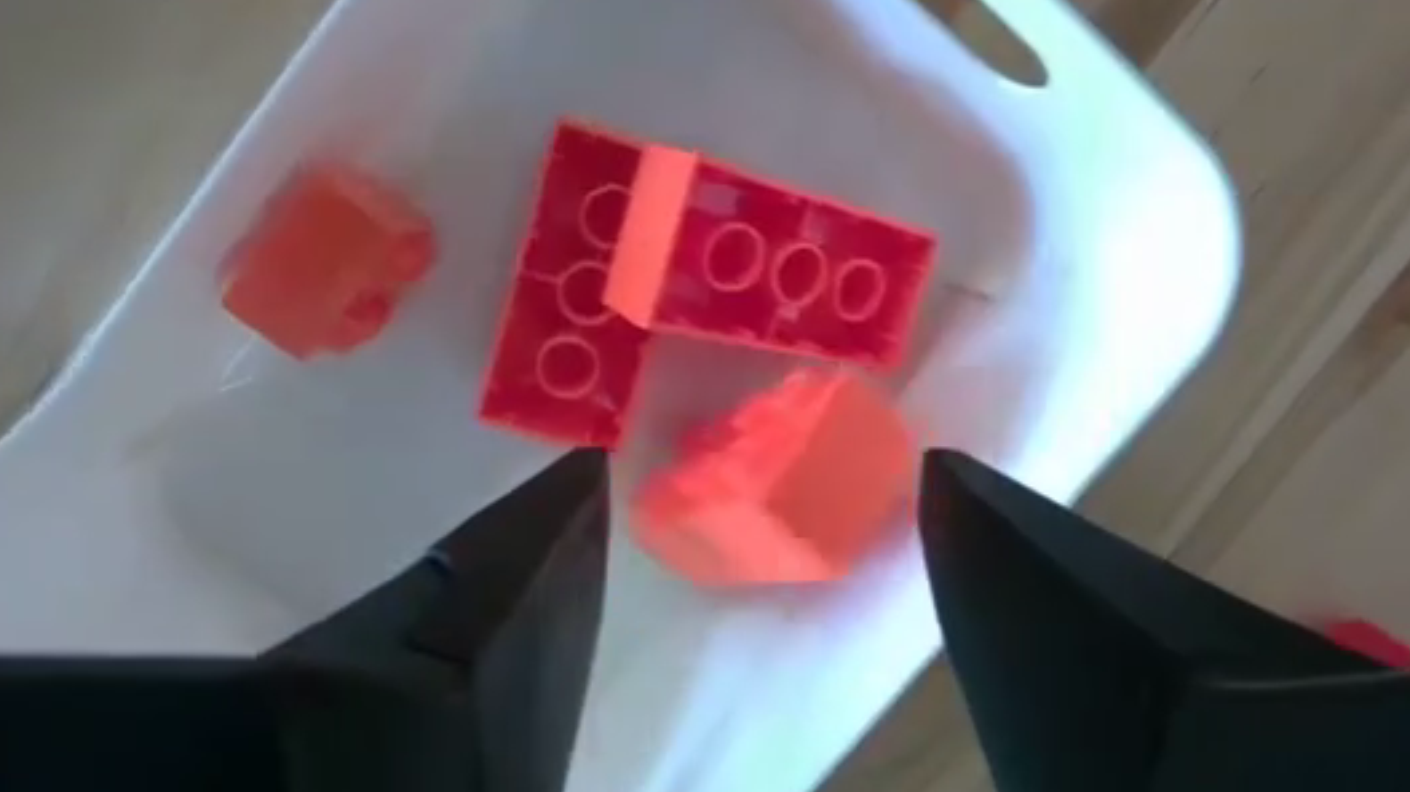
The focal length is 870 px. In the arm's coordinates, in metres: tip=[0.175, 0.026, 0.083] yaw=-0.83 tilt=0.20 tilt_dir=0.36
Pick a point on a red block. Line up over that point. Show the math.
Red block: pixel (571, 349)
Spot straight below the gripper: (712, 358)
Offset right in the image: about -0.032 m
Offset up in the image: about 0.006 m
Image right, in the arm's axes = (cos(yaw), sin(yaw)) = (cos(-0.83), sin(-0.83)) = (0.675, -0.738)
Image up, in the arm's axes = (-sin(yaw), cos(yaw)) = (0.738, 0.675)
Move = offset right * image right + offset up * image up = -0.032 * (0.675, -0.738) + 0.006 * (0.738, 0.675) = (-0.017, 0.028) m
New position = tip + move = (0.175, 0.026) + (-0.017, 0.028) = (0.158, 0.054) m
Length of the move = sqrt((-0.017)^2 + 0.028^2) = 0.033 m
Already lined up (within 0.02 m)? 0.033 >= 0.02, so no
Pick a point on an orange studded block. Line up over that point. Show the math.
Orange studded block: pixel (338, 244)
Spot straight below the gripper: (712, 358)
Offset right in the image: about -0.076 m
Offset up in the image: about 0.029 m
Image right, in the arm's axes = (cos(yaw), sin(yaw)) = (cos(-0.83), sin(-0.83)) = (0.675, -0.738)
Image up, in the arm's axes = (-sin(yaw), cos(yaw)) = (0.738, 0.675)
Move = offset right * image right + offset up * image up = -0.076 * (0.675, -0.738) + 0.029 * (0.738, 0.675) = (-0.030, 0.076) m
New position = tip + move = (0.175, 0.026) + (-0.030, 0.076) = (0.145, 0.102) m
Length of the move = sqrt((-0.030)^2 + 0.076^2) = 0.082 m
Already lined up (within 0.02 m)? 0.082 >= 0.02, so no
